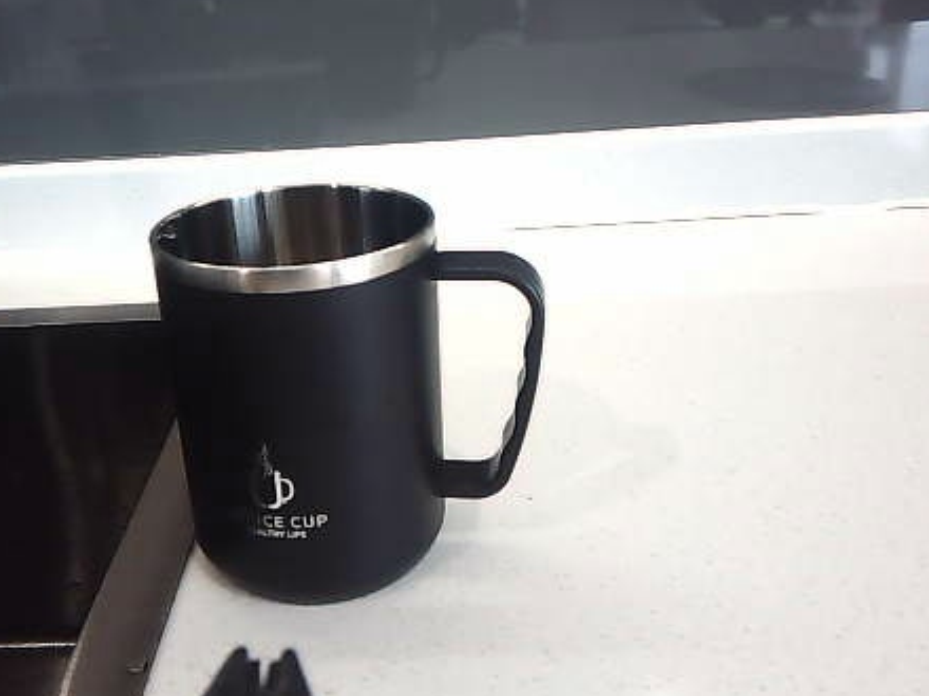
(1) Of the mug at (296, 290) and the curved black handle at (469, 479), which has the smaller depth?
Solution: mug
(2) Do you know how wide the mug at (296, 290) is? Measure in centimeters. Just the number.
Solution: 10.7
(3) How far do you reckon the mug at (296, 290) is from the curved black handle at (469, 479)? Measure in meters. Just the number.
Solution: 0.093
